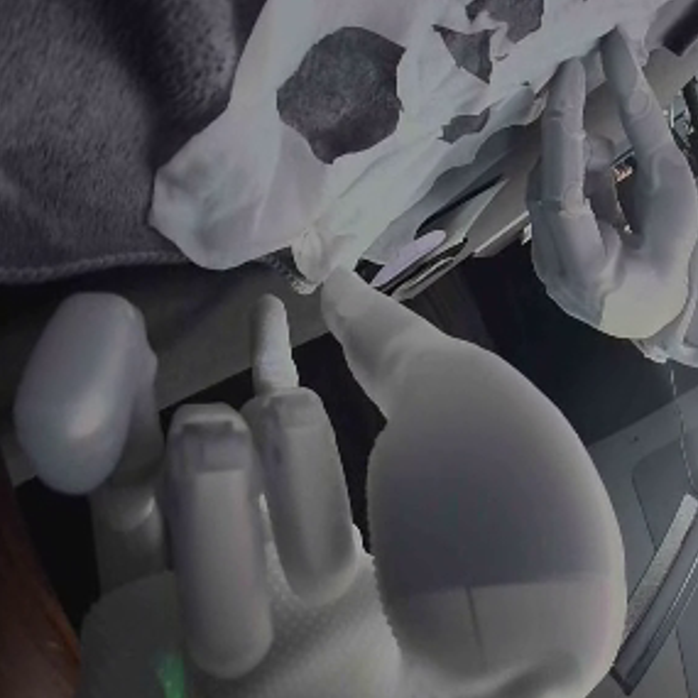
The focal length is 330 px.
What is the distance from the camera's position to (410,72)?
0.092 metres

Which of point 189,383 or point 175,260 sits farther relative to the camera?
point 189,383

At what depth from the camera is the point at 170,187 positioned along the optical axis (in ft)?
0.246

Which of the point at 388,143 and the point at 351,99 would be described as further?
the point at 388,143

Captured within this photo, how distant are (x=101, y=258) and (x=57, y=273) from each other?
13 mm

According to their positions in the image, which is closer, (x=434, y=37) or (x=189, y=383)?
(x=434, y=37)

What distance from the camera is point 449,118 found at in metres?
0.130

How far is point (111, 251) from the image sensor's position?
3.16 inches

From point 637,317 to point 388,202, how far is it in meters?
0.170

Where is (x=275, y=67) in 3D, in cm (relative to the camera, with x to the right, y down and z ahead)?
(-1.6, -5.1, 6.4)

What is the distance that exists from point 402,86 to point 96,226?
9.8 cm

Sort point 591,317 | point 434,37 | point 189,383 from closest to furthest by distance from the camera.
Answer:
point 434,37 < point 591,317 < point 189,383

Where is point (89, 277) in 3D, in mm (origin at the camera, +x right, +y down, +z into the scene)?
(-83, -19, 87)

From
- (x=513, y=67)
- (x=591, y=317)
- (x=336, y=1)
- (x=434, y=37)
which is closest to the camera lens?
(x=336, y=1)

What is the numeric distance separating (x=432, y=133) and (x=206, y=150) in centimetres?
10.3

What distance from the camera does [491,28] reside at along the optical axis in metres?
0.087

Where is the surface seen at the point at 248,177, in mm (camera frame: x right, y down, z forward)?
(-28, -39, 88)

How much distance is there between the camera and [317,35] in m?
0.064

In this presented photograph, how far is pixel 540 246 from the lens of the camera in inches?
7.25

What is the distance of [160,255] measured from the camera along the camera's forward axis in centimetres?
9.7

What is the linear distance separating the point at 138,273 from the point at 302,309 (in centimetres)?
17.2

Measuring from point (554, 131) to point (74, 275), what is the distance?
0.677 ft

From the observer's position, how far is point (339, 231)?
163 millimetres
